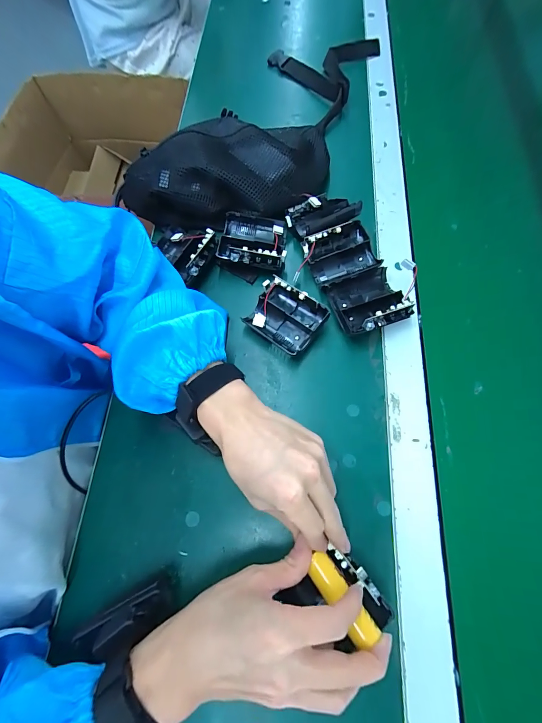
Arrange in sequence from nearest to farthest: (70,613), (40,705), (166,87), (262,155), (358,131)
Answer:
(40,705), (70,613), (262,155), (358,131), (166,87)

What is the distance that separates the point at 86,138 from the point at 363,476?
4.131 feet

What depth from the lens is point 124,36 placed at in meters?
0.835

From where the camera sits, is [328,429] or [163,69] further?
[163,69]

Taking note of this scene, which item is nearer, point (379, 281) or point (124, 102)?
point (379, 281)

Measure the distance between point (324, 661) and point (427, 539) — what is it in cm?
14.2

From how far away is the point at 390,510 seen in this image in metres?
0.326

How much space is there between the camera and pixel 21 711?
0.753ft

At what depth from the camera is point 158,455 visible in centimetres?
35.6

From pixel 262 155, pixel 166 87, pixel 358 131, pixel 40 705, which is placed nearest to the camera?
pixel 40 705

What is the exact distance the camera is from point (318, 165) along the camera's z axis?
0.431 m

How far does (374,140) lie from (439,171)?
4.43 inches

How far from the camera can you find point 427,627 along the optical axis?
298 millimetres

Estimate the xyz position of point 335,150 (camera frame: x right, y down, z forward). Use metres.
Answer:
(0.100, -0.327, 0.495)

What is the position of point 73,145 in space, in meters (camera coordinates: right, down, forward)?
(-0.608, -0.672, 1.013)

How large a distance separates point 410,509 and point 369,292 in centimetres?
23.1

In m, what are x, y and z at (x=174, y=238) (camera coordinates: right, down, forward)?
(-0.121, -0.157, 0.418)

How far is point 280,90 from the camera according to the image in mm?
584

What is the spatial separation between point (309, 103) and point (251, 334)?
1.477 ft

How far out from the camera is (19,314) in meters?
0.229

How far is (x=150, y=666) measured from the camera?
0.771ft

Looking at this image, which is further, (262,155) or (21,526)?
(262,155)

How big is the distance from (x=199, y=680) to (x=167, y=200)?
1.454ft
